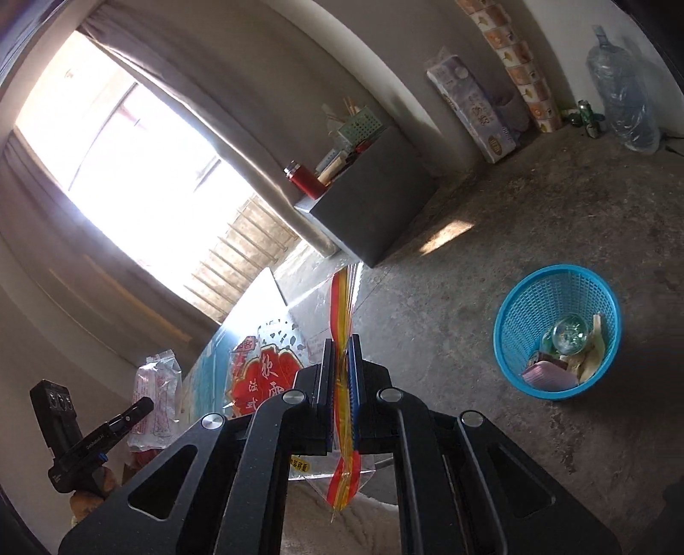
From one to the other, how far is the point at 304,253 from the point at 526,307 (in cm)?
173.3

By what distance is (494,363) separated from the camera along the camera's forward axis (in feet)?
1.85

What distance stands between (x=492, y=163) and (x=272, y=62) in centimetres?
117.5

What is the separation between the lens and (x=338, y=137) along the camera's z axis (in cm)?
109.7

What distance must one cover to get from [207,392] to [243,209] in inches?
77.41

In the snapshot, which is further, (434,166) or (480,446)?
(434,166)

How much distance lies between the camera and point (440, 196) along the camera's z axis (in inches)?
45.50

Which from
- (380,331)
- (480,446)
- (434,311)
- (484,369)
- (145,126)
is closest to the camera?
(480,446)

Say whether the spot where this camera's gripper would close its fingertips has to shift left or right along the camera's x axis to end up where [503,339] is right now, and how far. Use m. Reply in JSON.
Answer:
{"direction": "right", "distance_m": 0.304}

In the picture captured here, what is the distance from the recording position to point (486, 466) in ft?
0.15

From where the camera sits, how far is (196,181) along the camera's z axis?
6.395 ft

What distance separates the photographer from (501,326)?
16.35 inches

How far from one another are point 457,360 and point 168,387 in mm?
674

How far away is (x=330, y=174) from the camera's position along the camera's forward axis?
1071mm

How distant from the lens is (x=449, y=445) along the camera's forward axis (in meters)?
0.06

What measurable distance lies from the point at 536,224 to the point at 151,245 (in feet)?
9.02

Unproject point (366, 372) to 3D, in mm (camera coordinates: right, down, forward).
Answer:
(10, 34, 95)

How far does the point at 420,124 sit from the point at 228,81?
95.3 cm

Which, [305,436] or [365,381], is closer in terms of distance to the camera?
[305,436]

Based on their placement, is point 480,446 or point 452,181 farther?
point 452,181

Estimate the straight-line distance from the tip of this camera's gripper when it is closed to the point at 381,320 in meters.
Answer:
0.87

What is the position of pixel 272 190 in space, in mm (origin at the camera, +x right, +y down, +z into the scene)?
(-349, -484, 1300)

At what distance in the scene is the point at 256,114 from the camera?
1.04 meters

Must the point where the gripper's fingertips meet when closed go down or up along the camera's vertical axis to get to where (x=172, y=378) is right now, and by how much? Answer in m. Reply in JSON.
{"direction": "down", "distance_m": 0.072}

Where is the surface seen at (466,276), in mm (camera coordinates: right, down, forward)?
(418, -20, 796)

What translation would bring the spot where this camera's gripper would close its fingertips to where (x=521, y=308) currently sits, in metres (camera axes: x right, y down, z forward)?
(0.362, 0.016, 0.303)

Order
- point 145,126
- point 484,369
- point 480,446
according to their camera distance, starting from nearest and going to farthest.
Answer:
point 480,446 → point 484,369 → point 145,126
